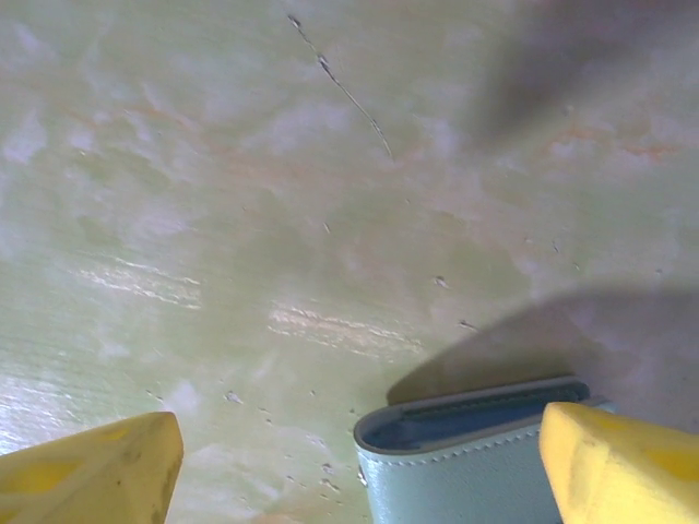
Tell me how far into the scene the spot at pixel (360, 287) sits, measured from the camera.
approx. 12 cm

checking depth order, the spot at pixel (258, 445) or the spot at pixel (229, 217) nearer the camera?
the spot at pixel (229, 217)

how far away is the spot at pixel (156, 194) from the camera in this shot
approx. 11 cm

